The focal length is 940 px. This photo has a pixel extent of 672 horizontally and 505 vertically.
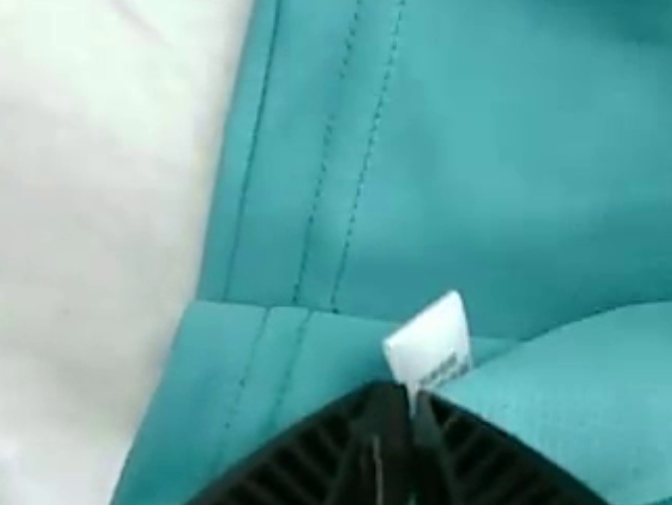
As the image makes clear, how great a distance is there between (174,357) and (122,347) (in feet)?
0.045

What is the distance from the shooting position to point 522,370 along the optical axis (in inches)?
6.12

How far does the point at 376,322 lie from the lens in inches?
6.64

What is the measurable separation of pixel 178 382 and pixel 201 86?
5.2 centimetres

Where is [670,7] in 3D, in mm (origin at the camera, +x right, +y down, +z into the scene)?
(53, -39, 147)

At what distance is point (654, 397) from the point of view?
5.86 inches

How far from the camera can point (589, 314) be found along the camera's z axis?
16.4cm

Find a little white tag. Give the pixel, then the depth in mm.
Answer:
(430,345), 158 mm

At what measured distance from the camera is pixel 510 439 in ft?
0.382

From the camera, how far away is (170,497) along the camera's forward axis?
0.558 feet

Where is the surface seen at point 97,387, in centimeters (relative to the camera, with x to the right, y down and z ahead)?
(-4.5, 2.6, 18.6)

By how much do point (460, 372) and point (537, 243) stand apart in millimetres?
26

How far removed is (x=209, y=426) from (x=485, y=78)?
7.7 centimetres

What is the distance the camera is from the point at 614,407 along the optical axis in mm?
149

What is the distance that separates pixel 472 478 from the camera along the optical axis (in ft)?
0.357
